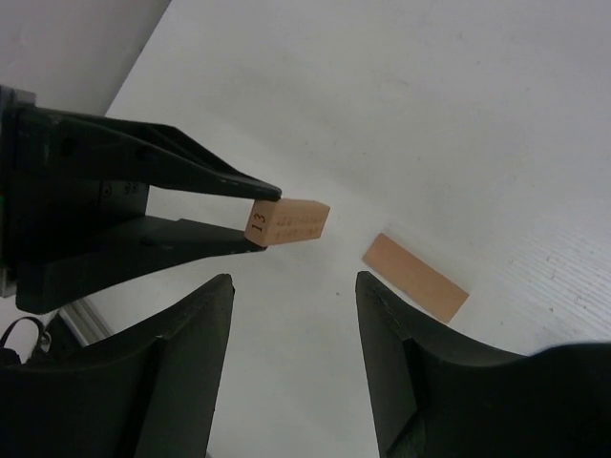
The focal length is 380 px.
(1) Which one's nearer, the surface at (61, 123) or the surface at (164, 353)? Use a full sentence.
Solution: Comparing the surface at (61, 123) with the surface at (164, 353), the nearer to the camera is the surface at (164, 353).
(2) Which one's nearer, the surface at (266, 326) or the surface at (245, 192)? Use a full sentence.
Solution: Comparing the surface at (266, 326) with the surface at (245, 192), the nearer to the camera is the surface at (245, 192).
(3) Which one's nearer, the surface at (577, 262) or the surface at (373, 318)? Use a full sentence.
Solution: Comparing the surface at (577, 262) with the surface at (373, 318), the nearer to the camera is the surface at (373, 318).
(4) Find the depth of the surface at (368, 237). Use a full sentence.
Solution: Looking through the camera, the surface at (368, 237) is about 355 millimetres away.
